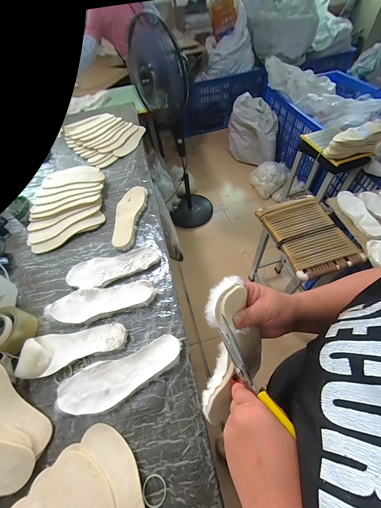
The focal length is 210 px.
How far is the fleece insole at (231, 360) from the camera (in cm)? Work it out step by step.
Endpoints: (229, 276), (223, 424)
Physical size ≈ 21.0 cm
Size in pixels = √((229 - 223)² + (424 - 276)²) = 148 px
Depth = focal length · physical size / size in pixels = 210 · 21.0 / 148 = 29.8 cm
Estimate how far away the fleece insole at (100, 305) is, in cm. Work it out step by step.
Endpoints: (44, 312), (156, 295)
Physical size ≈ 30.7 cm
Size in pixels = √((156 - 44)² + (312 - 295)²) = 113 px
Depth = focal length · physical size / size in pixels = 210 · 30.7 / 113 = 57.1 cm
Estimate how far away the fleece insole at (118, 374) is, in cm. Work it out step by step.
Endpoints: (56, 402), (180, 351)
Physical size ≈ 29.5 cm
Size in pixels = √((180 - 56)² + (402 - 351)²) = 134 px
Depth = focal length · physical size / size in pixels = 210 · 29.5 / 134 = 46.2 cm
